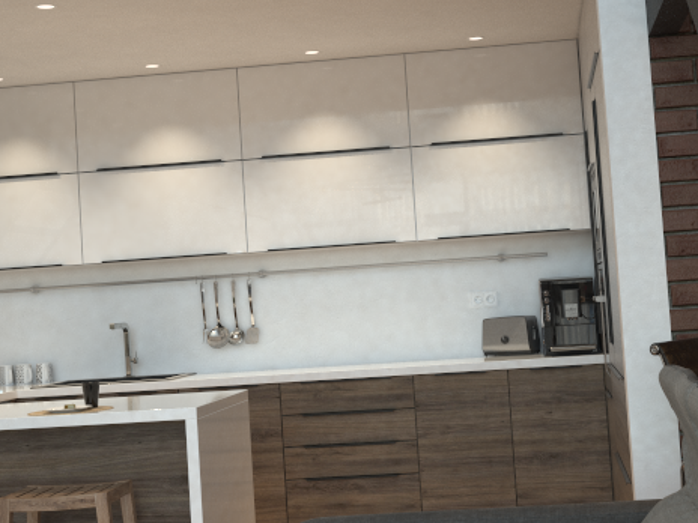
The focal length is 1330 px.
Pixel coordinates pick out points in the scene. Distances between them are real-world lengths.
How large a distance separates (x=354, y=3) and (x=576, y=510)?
113 inches

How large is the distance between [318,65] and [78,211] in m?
1.44

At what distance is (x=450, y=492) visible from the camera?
632cm

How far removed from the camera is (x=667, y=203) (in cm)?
442

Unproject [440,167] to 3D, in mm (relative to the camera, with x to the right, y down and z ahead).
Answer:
(454, -469, 6624)

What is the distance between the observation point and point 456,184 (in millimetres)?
6612

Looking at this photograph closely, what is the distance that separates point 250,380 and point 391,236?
100cm

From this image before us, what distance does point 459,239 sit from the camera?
6.73 meters

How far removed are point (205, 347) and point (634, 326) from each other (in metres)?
3.19

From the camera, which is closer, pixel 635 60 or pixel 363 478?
pixel 635 60

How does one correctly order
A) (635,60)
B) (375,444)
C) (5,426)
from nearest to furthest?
(635,60)
(5,426)
(375,444)

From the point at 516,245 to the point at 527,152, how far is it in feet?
1.83

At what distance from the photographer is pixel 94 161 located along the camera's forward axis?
22.6ft

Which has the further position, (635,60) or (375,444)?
(375,444)

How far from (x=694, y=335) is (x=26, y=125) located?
390cm

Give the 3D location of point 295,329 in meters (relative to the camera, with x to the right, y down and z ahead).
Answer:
(-0.28, 0.36, 7.04)

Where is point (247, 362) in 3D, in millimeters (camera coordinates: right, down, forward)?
(-532, 533, 7073)

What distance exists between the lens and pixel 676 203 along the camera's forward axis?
174 inches

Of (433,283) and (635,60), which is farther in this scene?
(433,283)

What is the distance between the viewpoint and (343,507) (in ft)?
21.0

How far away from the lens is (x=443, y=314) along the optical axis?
6926mm

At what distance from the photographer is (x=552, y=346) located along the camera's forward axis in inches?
250

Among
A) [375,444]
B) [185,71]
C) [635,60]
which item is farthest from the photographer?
[185,71]
